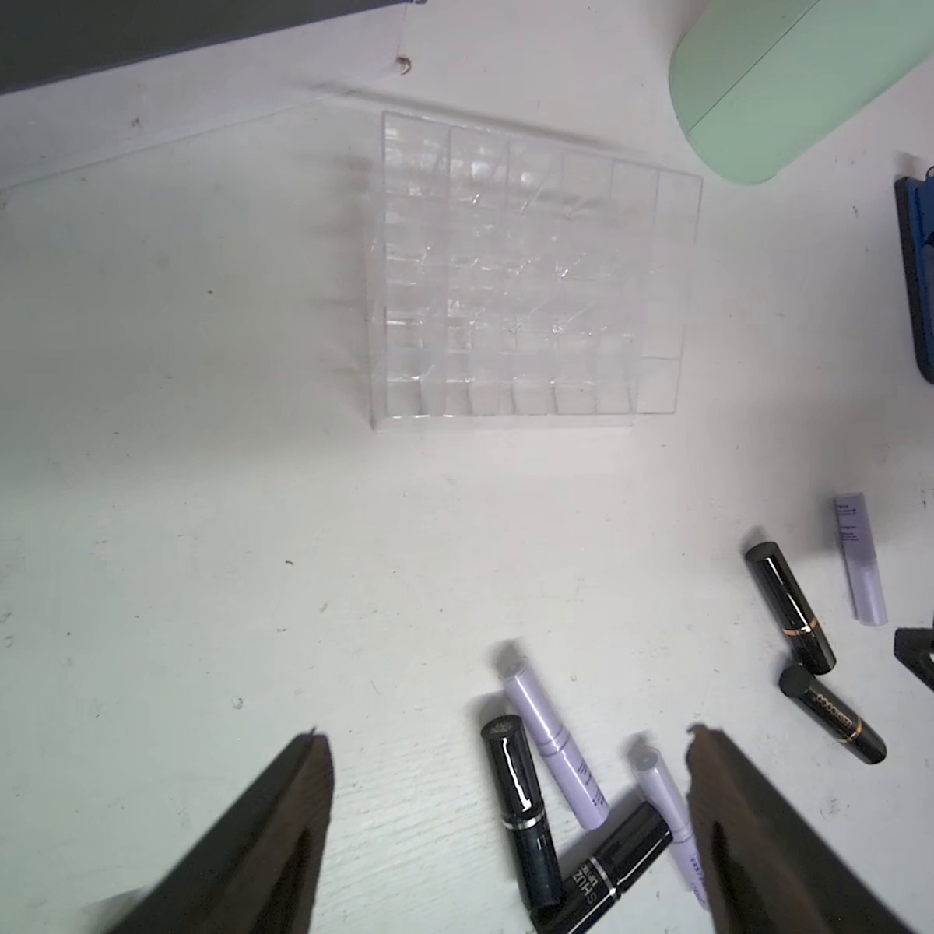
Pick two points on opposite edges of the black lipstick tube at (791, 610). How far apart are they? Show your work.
True span ≈ 8.3 cm
Edges: (758, 544), (824, 673)
Span in pixels = √((824 - 758)² + (673 - 544)²) = 145 px
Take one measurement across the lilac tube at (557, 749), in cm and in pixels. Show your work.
True span ≈ 8.4 cm
Edges: (509, 665), (600, 824)
Span in pixels = √((600 - 509)² + (824 - 665)²) = 183 px
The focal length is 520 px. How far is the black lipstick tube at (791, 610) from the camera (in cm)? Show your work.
Distance from the camera = focal length × true span / span in pixels = 520 × 8.3 / 145 = 29.8 cm
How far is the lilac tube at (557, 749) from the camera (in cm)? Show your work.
Distance from the camera = focal length × true span / span in pixels = 520 × 8.4 / 183 = 23.9 cm
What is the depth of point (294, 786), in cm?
7.9
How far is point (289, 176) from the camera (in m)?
0.24
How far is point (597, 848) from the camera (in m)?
0.26
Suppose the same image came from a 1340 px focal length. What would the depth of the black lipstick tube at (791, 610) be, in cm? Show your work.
Distance from the camera = focal length × true span / span in pixels = 1340 × 8.3 / 145 = 76.7 cm
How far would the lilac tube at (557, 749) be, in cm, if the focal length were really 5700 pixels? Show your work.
Distance from the camera = focal length × true span / span in pixels = 5700 × 8.4 / 183 = 261.6 cm
